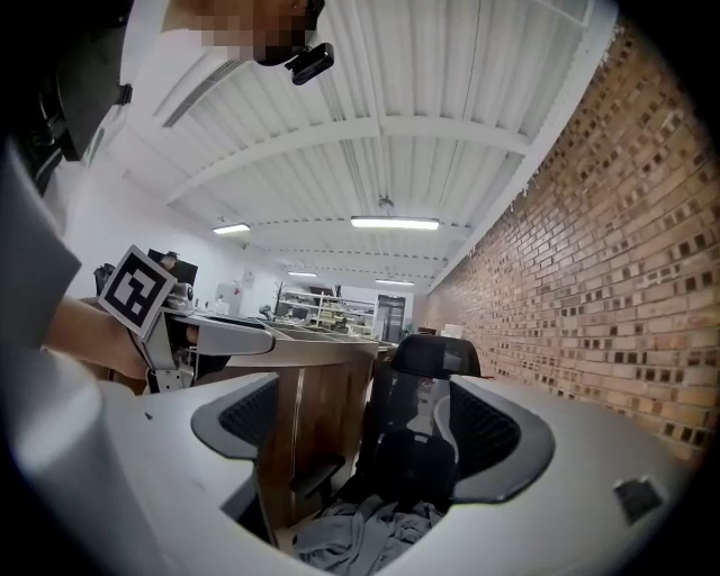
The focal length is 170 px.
How far does the camera sit from the point at (302, 187)? Reply in plain English.
In this image, the depth of the point at (302, 187) is roughly 2.21 metres.
I'd like to know how much farther the point at (259, 194) is than the point at (231, 159) from where the camera is. Reply in plain English.
The depth of the point at (259, 194) minus the depth of the point at (231, 159) comes out to 0.86 metres.
the point at (235, 299) or the point at (263, 186) nearer to camera
Reply in plain English.
In this photo, of the point at (235, 299) and the point at (263, 186), the one closer to the camera is the point at (263, 186).
Distance of the point at (383, 133) from the lens? Reply in plain English.
The depth of the point at (383, 133) is 1.16 metres.
What is the distance between the camera and the point at (356, 149)? Reply in plain English.
The camera is separated from the point at (356, 149) by 1.52 metres.
